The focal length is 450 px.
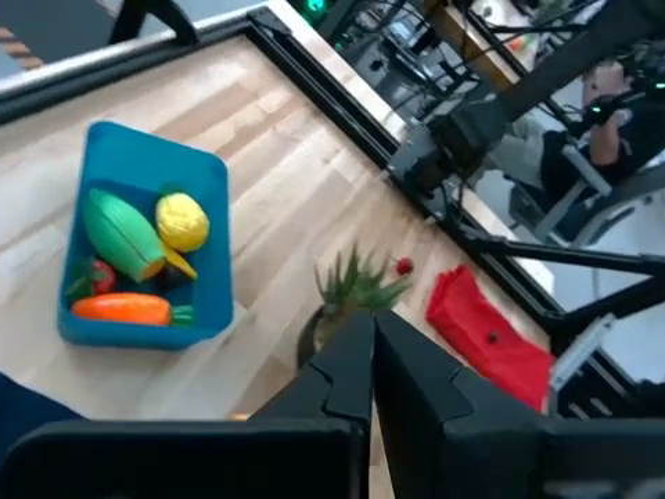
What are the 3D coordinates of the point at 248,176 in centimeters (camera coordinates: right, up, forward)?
(-10.2, 8.9, 55.3)

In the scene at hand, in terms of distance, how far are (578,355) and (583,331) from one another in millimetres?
45

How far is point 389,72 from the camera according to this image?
2772mm

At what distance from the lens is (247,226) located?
0.513 m

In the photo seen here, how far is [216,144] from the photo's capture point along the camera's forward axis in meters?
0.548

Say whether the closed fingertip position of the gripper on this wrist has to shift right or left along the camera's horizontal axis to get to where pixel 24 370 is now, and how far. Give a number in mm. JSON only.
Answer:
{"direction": "left", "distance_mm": 234}

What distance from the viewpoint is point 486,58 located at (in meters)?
1.539

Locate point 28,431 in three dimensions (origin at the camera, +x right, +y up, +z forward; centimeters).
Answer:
(-20.6, -12.4, 30.3)

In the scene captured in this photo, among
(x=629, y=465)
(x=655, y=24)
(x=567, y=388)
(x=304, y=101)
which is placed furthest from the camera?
(x=567, y=388)

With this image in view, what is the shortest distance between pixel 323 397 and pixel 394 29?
9.867 ft

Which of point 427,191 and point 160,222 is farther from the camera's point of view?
point 427,191

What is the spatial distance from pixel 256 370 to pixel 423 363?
0.379 m

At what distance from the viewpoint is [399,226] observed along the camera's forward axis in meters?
0.690

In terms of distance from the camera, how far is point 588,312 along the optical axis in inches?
29.31

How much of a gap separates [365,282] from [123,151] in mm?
255

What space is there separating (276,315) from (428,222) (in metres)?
0.360

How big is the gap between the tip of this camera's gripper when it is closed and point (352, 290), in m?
0.318

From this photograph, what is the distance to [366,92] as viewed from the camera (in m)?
0.836

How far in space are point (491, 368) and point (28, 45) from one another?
1749 mm

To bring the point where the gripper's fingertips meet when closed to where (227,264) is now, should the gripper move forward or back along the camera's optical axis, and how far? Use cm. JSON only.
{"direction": "forward", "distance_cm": 28.4}

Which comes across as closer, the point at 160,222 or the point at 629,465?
the point at 629,465

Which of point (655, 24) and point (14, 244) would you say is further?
point (655, 24)

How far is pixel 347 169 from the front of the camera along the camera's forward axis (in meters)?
0.683

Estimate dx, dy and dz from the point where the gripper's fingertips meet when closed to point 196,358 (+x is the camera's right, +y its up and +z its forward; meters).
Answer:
(-0.133, -0.077, 0.292)

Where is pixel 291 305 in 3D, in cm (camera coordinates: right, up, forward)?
(-4.5, -6.2, 49.4)

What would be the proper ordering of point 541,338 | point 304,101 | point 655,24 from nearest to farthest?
1. point 655,24
2. point 304,101
3. point 541,338

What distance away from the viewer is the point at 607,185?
73.51 inches
